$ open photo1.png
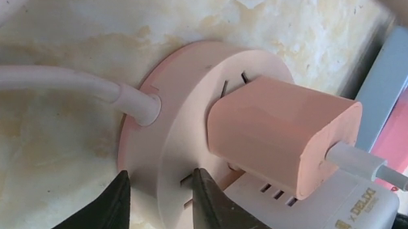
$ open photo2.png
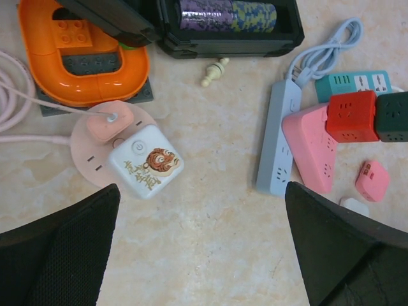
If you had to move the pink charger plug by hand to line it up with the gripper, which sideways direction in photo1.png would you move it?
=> Left.
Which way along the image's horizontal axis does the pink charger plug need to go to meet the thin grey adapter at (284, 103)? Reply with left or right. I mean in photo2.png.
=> Left.
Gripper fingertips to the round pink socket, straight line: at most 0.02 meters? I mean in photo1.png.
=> No.
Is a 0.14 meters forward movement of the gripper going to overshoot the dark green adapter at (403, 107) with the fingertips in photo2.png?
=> No.
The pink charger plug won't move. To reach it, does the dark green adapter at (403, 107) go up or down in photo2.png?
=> Down.
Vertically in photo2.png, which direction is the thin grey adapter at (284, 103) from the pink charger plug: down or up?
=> Up.
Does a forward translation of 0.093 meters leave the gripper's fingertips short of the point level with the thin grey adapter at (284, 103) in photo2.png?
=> Yes.
